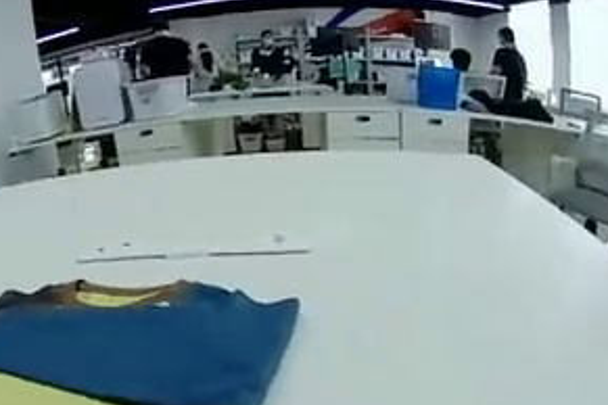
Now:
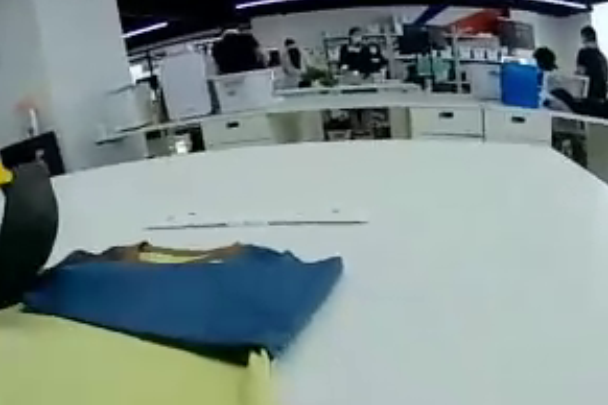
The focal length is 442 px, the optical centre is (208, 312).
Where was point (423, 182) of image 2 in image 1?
[358, 201]
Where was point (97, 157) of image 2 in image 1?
[9, 171]
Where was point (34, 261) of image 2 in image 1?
moved
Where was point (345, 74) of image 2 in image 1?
[256, 76]
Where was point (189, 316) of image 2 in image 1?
[148, 373]
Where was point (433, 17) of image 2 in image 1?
[347, 19]
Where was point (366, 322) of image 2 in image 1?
[333, 371]
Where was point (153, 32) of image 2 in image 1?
[65, 37]
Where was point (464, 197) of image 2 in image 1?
[403, 217]
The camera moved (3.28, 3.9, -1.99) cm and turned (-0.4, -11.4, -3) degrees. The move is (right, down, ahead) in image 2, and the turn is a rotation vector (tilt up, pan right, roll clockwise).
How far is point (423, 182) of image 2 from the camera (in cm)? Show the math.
In image 1: (358, 201)
Lens distortion: too large to triangulate
Depth ~ 59.4 cm
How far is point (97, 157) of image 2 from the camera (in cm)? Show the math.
In image 1: (9, 171)
Lens distortion: too large to triangulate
Depth ~ 288.4 cm
